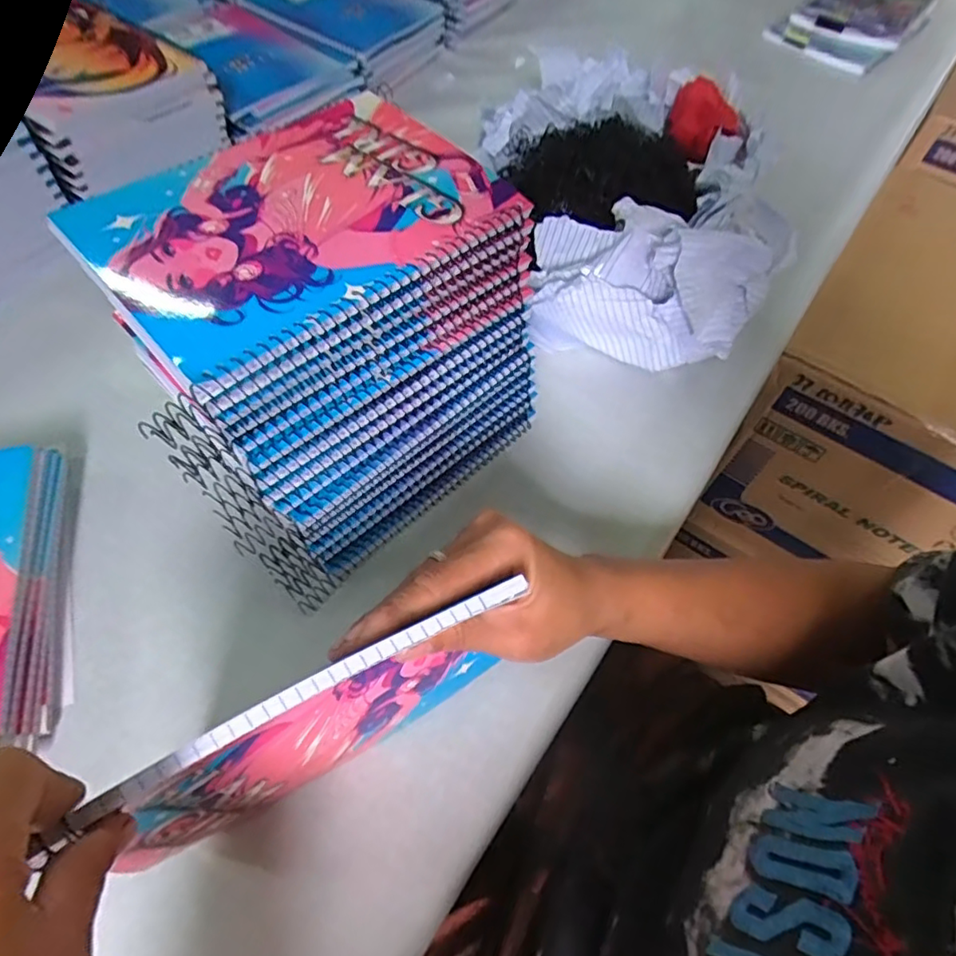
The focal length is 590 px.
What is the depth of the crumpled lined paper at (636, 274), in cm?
48.0
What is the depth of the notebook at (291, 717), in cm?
27.3
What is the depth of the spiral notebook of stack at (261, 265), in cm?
30.3
